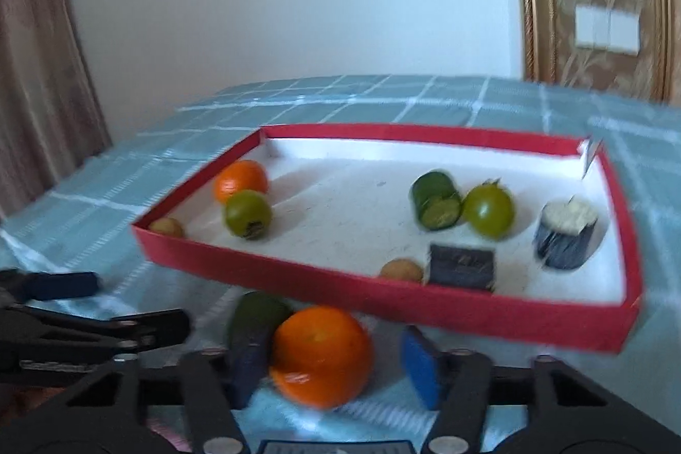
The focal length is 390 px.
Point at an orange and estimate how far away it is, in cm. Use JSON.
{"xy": [321, 367], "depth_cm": 14.3}
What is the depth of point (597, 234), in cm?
21.1
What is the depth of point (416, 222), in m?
0.243
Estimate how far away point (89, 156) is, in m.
1.034
